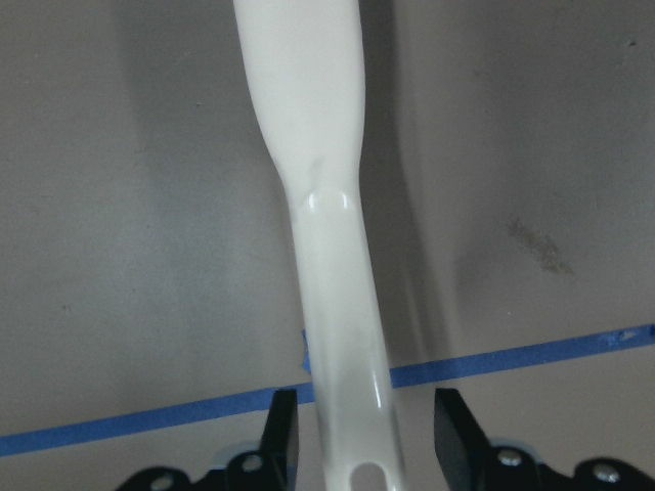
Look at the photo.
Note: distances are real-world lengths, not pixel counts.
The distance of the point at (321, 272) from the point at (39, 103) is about 5.8 in.
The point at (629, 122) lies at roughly 8.0 in from the camera.
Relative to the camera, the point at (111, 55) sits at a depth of 7.7 in.
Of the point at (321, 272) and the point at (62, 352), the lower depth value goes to the point at (321, 272).
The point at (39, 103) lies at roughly 7.8 in from the camera.
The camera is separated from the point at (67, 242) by 8.1 in.
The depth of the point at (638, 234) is 8.3 in.
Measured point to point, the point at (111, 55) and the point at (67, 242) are 3.2 in apart.
